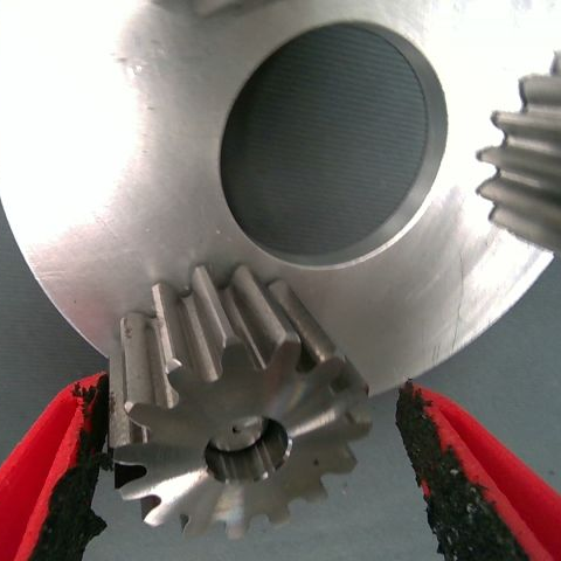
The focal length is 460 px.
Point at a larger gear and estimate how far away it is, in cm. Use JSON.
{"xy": [236, 402], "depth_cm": 7.8}
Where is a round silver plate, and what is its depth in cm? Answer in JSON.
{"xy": [111, 96], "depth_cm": 7.8}
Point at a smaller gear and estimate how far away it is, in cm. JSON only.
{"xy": [535, 186], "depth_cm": 9.0}
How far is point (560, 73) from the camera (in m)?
0.089
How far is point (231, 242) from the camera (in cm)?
9.5
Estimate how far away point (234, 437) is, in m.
0.085
